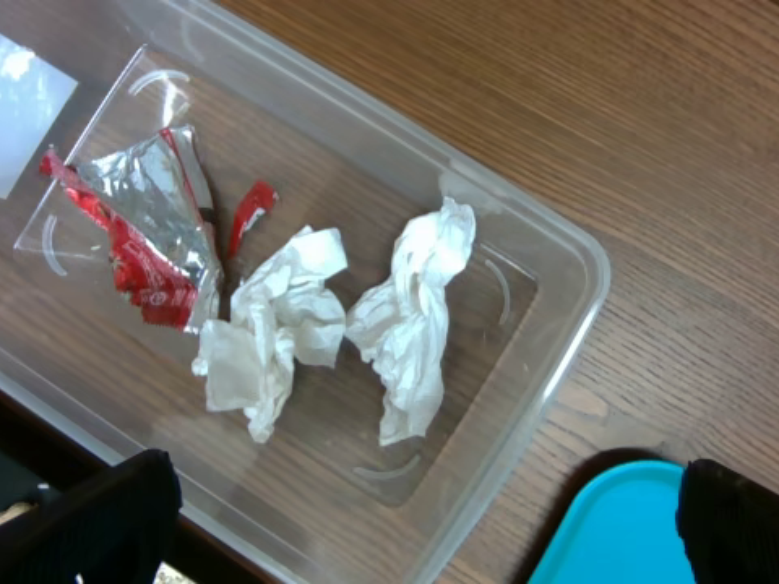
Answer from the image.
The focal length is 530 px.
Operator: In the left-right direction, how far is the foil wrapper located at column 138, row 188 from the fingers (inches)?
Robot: 6.8 inches left, more or less.
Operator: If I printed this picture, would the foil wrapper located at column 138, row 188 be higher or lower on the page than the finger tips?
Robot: In the picture, the foil wrapper located at column 138, row 188 appears higher than the finger tips.
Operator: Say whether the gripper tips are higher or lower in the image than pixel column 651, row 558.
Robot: In the image, the gripper tips appear higher than pixel column 651, row 558.
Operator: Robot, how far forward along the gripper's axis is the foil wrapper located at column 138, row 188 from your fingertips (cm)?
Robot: Approx. 23.5 centimetres.
